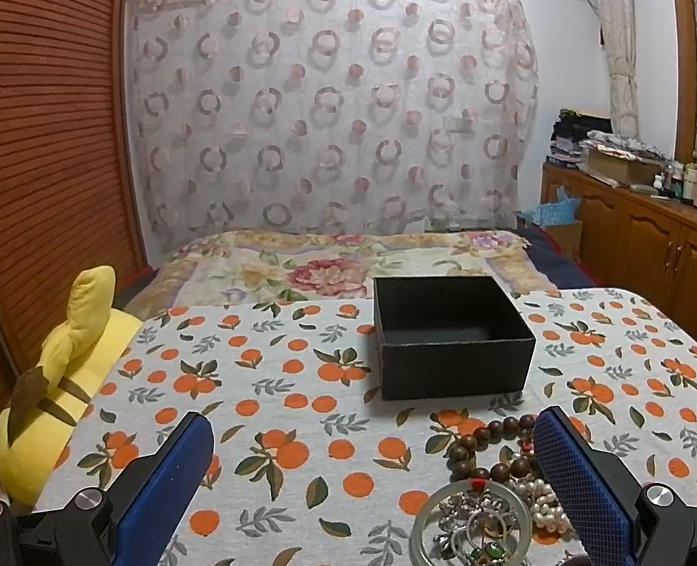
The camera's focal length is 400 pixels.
From the lens, the surface at (563, 174) is about 1.977m away.
In the real scene, the surface at (578, 353) and the surface at (253, 521) are separated by 0.349m, point to point.
The picture puts the surface at (308, 478) at a depth of 0.252m.
The surface at (578, 353) appears at a camera distance of 0.368m.
